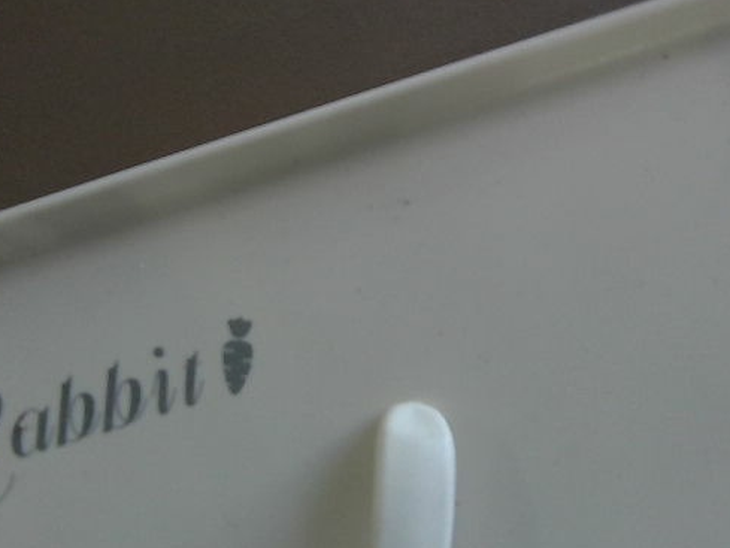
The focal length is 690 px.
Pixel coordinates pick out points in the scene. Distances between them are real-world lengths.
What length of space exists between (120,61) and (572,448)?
5.40 inches

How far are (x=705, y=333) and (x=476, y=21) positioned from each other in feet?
0.29

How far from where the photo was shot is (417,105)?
15.5 centimetres

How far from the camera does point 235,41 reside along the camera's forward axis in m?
0.16

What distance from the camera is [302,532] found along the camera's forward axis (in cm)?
15.7

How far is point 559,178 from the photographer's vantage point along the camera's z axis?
157mm

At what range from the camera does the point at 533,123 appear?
15.7cm

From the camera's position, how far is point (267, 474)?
15.7 centimetres

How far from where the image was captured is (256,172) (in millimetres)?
156

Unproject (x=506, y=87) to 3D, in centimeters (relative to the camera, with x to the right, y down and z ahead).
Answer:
(3.2, -4.2, 15.6)

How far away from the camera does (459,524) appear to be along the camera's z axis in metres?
0.16

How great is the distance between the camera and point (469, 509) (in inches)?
6.18

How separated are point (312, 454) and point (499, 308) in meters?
0.05

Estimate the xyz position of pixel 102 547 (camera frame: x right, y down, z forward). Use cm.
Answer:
(-6.1, 6.3, 15.8)

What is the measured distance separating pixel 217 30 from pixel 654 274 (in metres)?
0.11

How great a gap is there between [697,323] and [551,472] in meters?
0.05

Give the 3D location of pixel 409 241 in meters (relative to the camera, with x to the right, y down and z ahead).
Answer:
(0.010, -0.007, 0.157)

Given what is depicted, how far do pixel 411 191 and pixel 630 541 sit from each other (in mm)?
93
